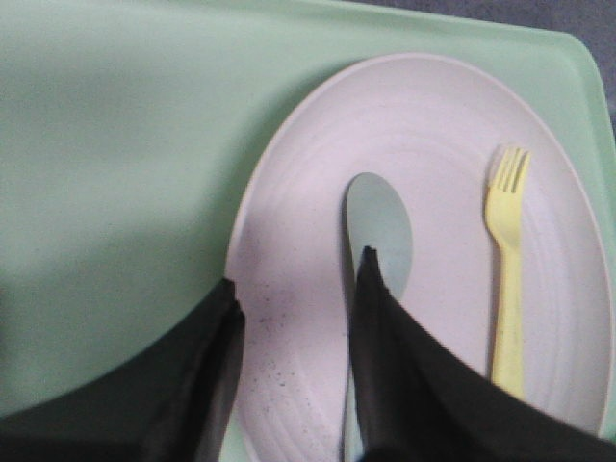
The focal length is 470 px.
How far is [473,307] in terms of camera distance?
242mm

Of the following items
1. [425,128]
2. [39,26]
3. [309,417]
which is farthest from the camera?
[425,128]

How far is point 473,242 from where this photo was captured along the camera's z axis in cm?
24.8

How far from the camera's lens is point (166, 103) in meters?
0.179

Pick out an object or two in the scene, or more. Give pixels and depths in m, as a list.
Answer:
- fork (507, 280): 0.251 m
- plate (433, 144): 0.239 m

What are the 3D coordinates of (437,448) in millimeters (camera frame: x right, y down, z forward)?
(20, 36, 73)

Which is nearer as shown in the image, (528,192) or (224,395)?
(224,395)

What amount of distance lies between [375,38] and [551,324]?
0.187 m

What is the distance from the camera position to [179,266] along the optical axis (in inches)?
6.79

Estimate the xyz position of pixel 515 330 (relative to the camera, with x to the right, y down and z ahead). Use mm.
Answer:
(109, 64, 251)

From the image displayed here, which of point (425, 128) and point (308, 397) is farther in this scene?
point (425, 128)

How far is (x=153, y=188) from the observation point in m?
0.172

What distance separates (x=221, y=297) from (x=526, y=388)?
8.37 inches

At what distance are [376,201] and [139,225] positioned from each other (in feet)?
0.323

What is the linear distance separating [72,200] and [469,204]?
0.615 ft

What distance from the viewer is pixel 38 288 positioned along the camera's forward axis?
15.1 centimetres

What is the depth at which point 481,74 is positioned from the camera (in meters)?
0.234

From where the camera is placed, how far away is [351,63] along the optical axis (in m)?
0.226
